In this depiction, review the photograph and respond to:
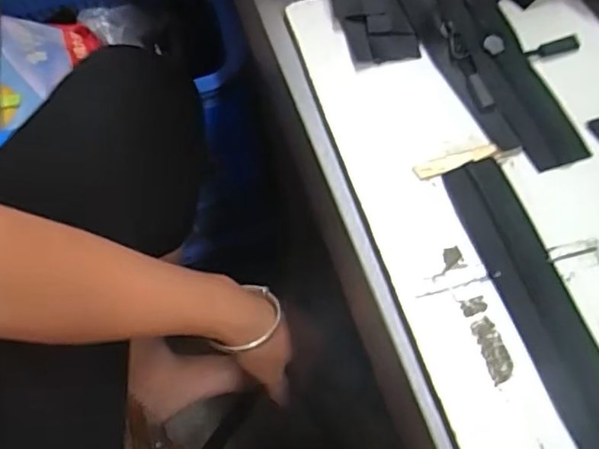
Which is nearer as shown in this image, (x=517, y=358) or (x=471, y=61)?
(x=517, y=358)

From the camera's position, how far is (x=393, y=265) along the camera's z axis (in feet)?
0.992

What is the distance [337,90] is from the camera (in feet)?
1.184

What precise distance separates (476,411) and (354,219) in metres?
0.116

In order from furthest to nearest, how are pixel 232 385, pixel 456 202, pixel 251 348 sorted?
pixel 232 385 > pixel 251 348 > pixel 456 202

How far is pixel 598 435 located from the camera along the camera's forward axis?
256 mm

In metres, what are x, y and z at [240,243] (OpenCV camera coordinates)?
(-0.080, 0.026, 0.807)

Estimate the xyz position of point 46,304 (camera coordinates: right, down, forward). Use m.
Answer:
(-0.148, 0.047, 0.349)

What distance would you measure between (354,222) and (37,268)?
18.1 centimetres

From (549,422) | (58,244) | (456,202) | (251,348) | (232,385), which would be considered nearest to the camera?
(549,422)

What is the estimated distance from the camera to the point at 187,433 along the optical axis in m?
0.972

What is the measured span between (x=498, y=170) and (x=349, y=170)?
80 mm

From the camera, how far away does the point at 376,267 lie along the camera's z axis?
1.026ft

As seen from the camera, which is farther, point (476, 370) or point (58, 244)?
point (58, 244)

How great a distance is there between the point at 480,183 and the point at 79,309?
0.246m

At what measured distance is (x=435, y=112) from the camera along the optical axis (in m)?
0.342

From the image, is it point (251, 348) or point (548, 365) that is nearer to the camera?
point (548, 365)

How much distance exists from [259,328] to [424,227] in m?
0.178

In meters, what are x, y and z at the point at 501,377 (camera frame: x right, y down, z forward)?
(0.092, 0.069, 0.271)

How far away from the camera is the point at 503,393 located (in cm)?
26.8

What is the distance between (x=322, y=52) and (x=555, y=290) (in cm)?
20.2

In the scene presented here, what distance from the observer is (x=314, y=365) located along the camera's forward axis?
84.8 cm

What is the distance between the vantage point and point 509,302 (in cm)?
28.8
